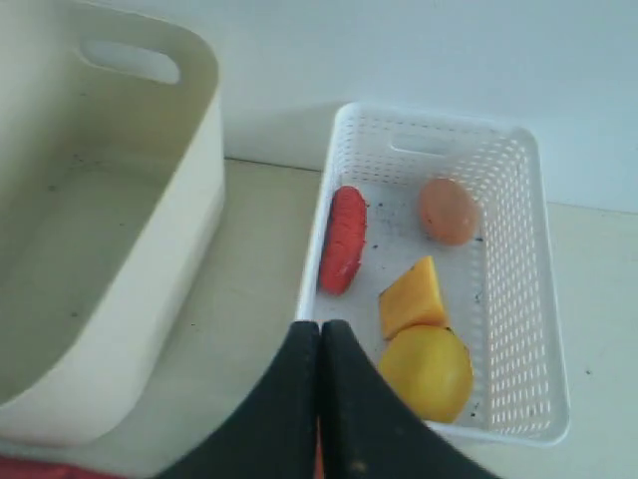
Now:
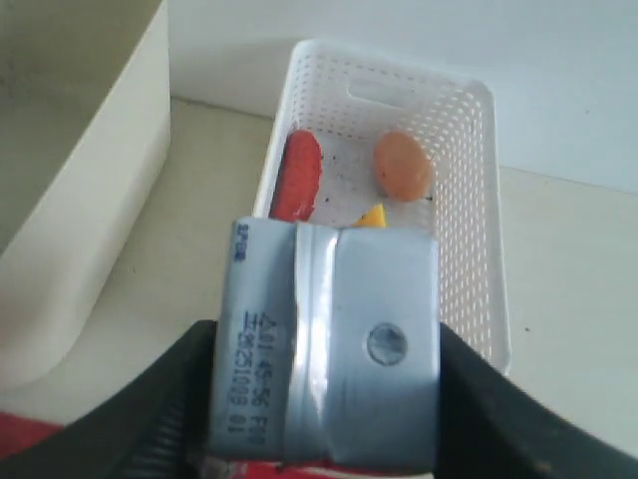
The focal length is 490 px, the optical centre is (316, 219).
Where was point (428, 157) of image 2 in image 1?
[475, 198]
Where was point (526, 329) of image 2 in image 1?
[587, 372]
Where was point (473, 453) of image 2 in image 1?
on the gripper
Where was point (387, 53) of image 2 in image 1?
[427, 106]
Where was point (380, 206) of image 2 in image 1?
[429, 257]
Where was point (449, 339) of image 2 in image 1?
on the gripper
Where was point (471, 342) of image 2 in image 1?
[528, 395]
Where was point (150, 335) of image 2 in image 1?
[213, 389]
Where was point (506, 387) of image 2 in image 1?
on the gripper
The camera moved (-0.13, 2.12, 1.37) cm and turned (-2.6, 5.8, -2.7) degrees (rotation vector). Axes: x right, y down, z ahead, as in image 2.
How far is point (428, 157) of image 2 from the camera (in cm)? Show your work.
Same point in image 1: (475, 198)
Lens distortion: small
With the camera's turn undone = (475, 198) rotated by (2.6, -5.8, 2.7) degrees = (423, 183)
Disparity in y = 183 - 157 = 26 px
Pixels from centre = 183 - 219 = -36 px
Depth = (focal length · move down - pixels from centre · move ahead) / disparity = (490 · 2.12 - (-36) · 1.37) / 26 = (1038.8 - (-49.32)) / 26 = 1088.12 / 26 = 41.9 cm
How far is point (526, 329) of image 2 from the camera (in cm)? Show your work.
Same point in image 1: (587, 372)
Lens distortion: small
With the camera's turn undone = (587, 372) rotated by (2.6, -5.8, 2.7) degrees = (516, 352)
Disparity in y = 352 - 329 = 23 px
Pixels from centre = 352 - 219 = 133 px
Depth = (focal length · move down - pixels from centre · move ahead) / disparity = (490 · 2.12 - 133 · 1.37) / 23 = (1038.8 - 182.21) / 23 = 856.59 / 23 = 37.2 cm
